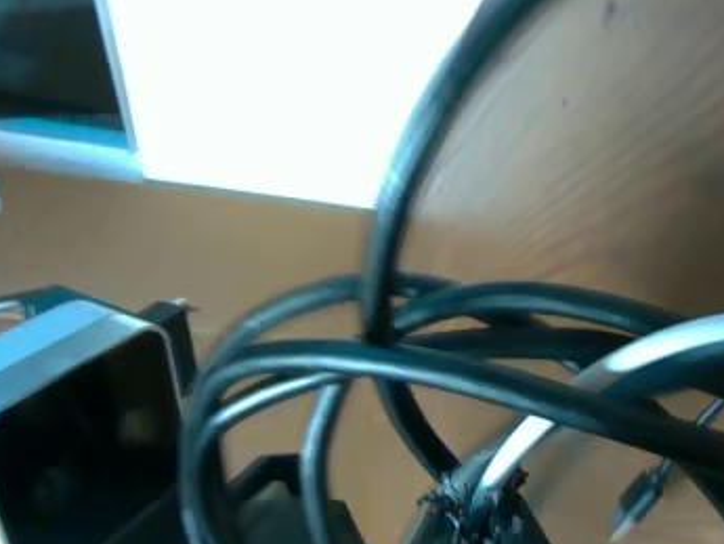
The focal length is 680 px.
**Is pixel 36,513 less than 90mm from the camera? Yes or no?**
no

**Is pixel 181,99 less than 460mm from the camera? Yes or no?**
no

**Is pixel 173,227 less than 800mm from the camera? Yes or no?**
no

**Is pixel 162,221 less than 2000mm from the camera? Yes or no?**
yes

